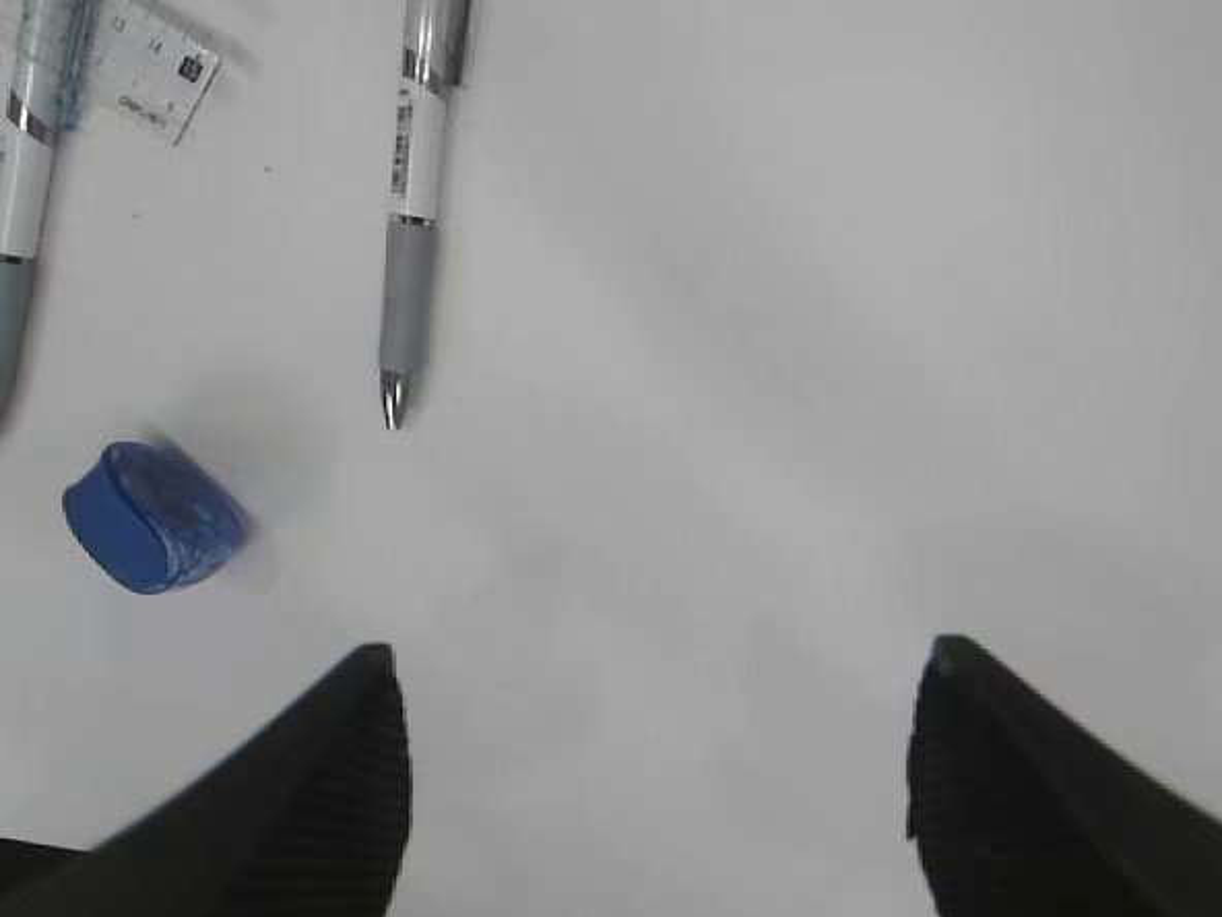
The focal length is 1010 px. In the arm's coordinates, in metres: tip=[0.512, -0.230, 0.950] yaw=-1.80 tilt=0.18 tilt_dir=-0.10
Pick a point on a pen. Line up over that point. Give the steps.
Pen: at (409, 308)
Going straight down, the gripper lands at: (657, 406)
Error right in the picture ~ -0.064 m
Error up in the picture ~ 0.027 m
Picture right, in the arm's axes = (cos(yaw), sin(yaw)) = (cos(-1.80), sin(-1.80)) = (-0.227, -0.974)
Picture up, in the arm's axes = (-sin(yaw), cos(yaw)) = (0.974, -0.227)
Move = error right * picture right + error up * picture up = -0.064 * (-0.227, -0.974) + 0.027 * (0.974, -0.227) = (0.041, 0.056) m
Goal = tip + move = (0.512, -0.230) + (0.041, 0.056) = (0.553, -0.174) m
Distance to move = sqrt(0.041**2 + 0.056**2) = 0.069 m
Lined up already (within 0.02 m)? 0.069 >= 0.02, so no
